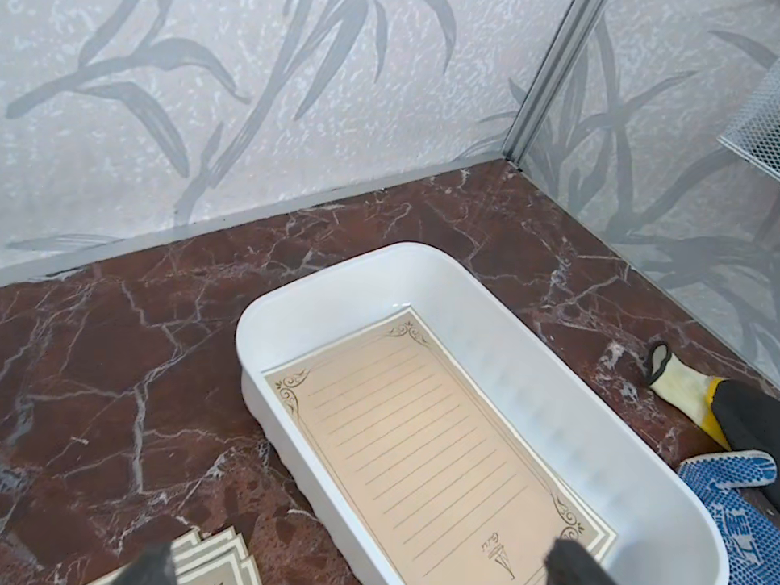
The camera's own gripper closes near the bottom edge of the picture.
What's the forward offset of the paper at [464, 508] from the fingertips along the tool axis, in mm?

239 mm

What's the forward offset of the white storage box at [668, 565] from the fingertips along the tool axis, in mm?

207 mm

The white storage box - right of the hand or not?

yes

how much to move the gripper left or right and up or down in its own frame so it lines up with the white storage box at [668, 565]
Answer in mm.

right by 233 mm / down by 289 mm

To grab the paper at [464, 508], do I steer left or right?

right

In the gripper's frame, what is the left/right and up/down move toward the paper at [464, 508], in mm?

right by 82 mm / down by 270 mm

